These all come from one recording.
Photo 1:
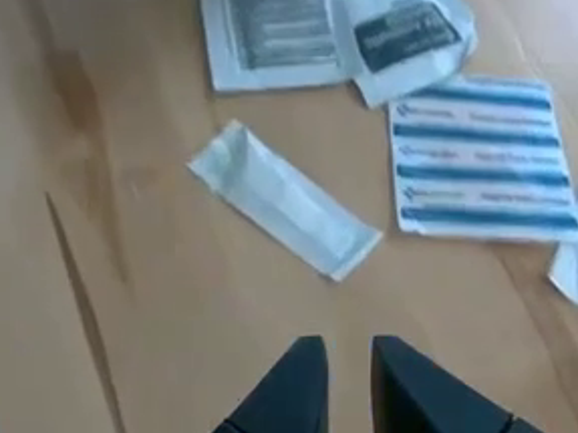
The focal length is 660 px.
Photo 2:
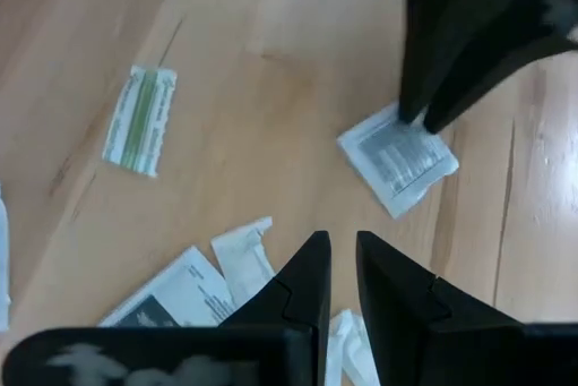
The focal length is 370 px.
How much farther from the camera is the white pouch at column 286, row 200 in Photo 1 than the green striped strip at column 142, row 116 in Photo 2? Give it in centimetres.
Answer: 3 cm
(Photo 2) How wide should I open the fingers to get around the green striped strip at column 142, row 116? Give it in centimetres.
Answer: approx. 2 cm
